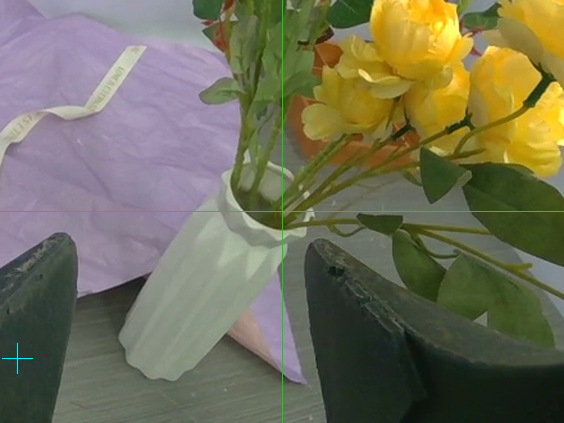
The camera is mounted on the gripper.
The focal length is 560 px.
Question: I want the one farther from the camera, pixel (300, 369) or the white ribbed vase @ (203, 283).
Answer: Pixel (300, 369) is further away.

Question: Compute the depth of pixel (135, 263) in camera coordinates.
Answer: Its depth is about 0.539 meters.

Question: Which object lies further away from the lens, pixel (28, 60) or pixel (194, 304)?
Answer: Looks like pixel (28, 60).

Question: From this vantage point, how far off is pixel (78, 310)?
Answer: 0.517 meters, roughly.

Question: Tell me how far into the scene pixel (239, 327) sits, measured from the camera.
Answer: 0.571 meters, roughly.

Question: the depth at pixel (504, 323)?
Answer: Pixel (504, 323) sits about 0.266 meters away.

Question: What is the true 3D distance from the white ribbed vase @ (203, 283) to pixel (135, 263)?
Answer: Close to 0.157 meters.

